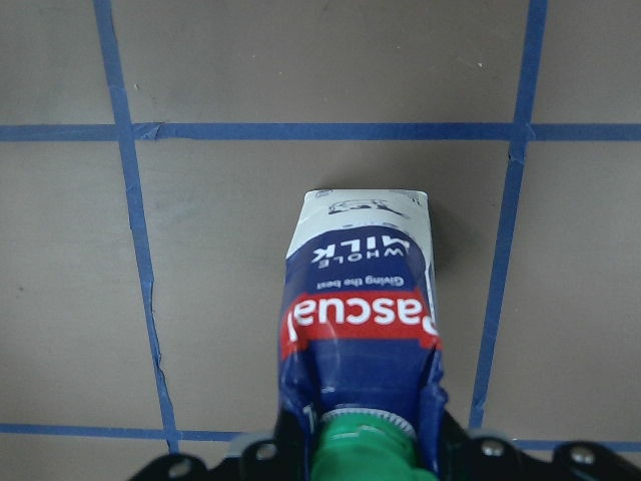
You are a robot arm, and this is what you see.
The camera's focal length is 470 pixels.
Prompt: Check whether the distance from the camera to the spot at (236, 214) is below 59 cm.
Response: Yep

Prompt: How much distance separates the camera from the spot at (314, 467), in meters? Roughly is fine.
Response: That's 0.12 m.

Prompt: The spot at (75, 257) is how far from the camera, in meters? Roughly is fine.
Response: That's 0.32 m.

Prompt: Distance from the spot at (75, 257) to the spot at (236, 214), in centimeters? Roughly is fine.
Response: Roughly 12 cm.

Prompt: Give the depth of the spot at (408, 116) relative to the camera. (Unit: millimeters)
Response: About 272 mm.

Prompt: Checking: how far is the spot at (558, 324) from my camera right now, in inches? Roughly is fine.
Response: 13 in or so.

